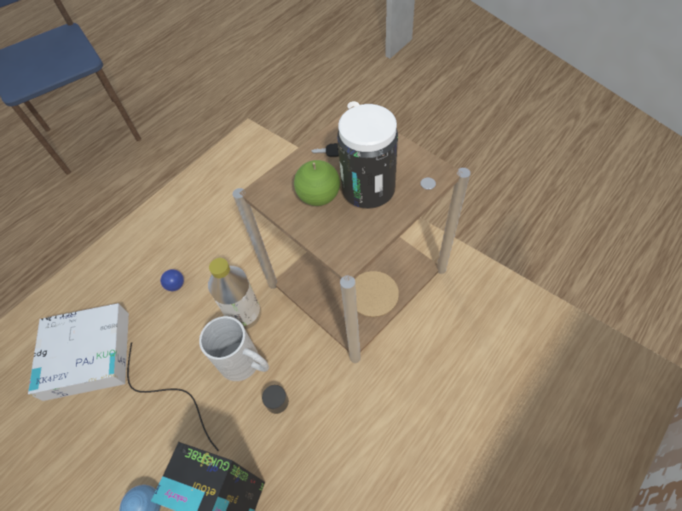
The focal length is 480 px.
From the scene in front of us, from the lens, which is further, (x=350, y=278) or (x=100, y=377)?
(x=100, y=377)

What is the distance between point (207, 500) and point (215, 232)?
0.567 metres

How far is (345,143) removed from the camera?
57.2 cm

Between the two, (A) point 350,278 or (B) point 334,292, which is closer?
(A) point 350,278

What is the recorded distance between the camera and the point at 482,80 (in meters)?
2.601

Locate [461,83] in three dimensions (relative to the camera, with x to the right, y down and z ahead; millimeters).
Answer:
(653, -935, 2600)

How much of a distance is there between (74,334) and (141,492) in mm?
310

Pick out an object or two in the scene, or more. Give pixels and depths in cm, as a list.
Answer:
- coaster [375,294]: 88.4 cm
- jar [367,155]: 57.0 cm
- key [329,150]: 72.0 cm

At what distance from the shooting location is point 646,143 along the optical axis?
7.528 ft

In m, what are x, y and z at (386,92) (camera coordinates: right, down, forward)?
(0.247, -0.883, 2.597)

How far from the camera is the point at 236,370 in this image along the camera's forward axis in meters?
0.784

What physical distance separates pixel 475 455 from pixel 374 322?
0.267m

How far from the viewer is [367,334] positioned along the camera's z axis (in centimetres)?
84.8

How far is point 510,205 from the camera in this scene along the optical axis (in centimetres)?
215.0

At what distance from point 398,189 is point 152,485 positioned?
1.938 ft

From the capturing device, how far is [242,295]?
790 millimetres

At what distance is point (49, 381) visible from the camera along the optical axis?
0.801 meters

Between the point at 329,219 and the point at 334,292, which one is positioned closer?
the point at 329,219
